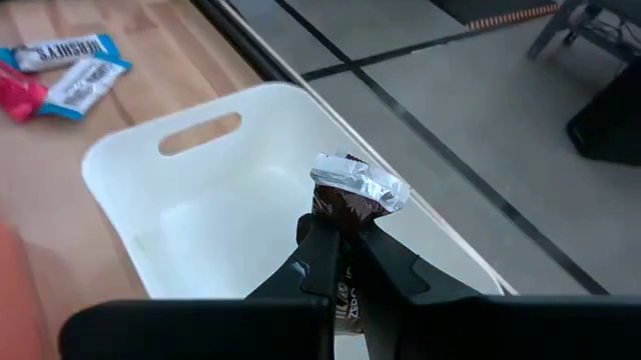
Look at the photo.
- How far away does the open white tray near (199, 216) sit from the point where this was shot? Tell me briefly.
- Depth: 0.8 feet.
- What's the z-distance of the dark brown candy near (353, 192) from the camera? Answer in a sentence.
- It's about 0.3 feet away.
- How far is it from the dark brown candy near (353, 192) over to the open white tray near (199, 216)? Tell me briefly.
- Just about 0.6 feet.
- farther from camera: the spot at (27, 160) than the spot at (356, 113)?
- No.
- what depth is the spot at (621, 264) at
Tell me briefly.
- Somewhere near 4.6 feet.
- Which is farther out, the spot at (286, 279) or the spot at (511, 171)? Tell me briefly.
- The spot at (511, 171), by depth.
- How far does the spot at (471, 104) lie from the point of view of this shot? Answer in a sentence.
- The depth is 6.3 feet.
